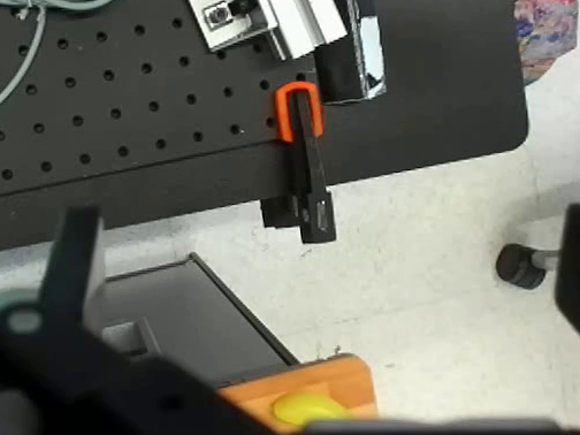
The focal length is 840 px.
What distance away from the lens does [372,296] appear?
135.5 cm

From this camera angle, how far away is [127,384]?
0.308 feet

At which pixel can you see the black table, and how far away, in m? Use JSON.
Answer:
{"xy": [102, 107], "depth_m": 0.535}

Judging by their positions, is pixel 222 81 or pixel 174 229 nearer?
pixel 222 81

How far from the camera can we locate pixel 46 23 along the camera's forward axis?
51.8 cm

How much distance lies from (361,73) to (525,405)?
40.53 inches

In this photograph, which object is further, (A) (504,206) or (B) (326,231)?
(A) (504,206)

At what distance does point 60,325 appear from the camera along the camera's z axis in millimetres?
112

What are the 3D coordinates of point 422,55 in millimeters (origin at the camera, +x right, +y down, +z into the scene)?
(93, -114, 601)

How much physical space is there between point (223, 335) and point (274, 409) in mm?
169

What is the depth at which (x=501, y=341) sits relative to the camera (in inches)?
55.97

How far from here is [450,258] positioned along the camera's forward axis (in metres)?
1.379

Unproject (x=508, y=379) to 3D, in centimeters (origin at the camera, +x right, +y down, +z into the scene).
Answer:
(34.5, 25.7, 143.4)

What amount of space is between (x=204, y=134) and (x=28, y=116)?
0.378 feet

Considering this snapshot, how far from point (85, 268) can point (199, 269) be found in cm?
106.7

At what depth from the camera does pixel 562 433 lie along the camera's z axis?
0.103 metres

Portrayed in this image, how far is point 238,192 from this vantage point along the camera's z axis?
0.574 meters

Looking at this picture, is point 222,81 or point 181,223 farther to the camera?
point 181,223
